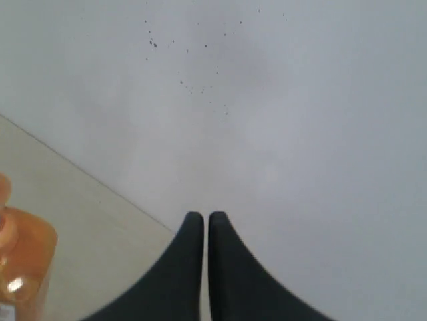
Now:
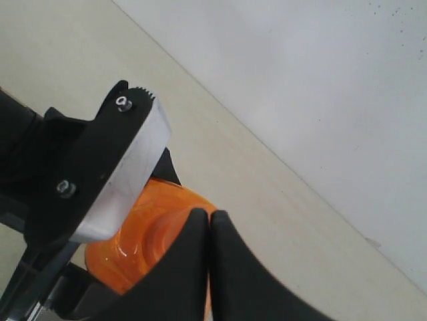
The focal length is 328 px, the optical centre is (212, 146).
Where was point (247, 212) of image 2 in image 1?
[124, 283]
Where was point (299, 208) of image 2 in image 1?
hidden
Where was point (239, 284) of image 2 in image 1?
on the gripper
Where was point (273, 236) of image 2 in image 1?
hidden
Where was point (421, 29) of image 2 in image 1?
[212, 106]
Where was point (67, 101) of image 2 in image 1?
out of view
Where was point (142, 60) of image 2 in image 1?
[20, 166]
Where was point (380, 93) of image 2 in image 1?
[204, 155]
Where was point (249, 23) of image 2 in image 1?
[106, 119]
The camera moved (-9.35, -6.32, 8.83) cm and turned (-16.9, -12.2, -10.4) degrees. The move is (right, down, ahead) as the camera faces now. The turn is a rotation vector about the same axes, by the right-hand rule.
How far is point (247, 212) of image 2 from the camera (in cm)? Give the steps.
Match in image 1: (124, 283)
Lens distortion: small
Corrected for the turn = (124, 283) rotated by (16.9, 12.2, 10.4) degrees = (187, 167)
Parallax in x = 187 - 247 = -60 px
Pixels from centre = 187 - 212 = -25 px
Depth = (focal length * move right - pixels from centre * move ahead) / parallax = (328 * (-9.35) - (-25) * 8.83) / (-60) = (-3066.8 - (-220.75)) / (-60) = -2846.05 / (-60) = 47.4 cm
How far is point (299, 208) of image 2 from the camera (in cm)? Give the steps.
Match in image 1: hidden, so can't triangulate
Estimated depth ≈ 50.8 cm
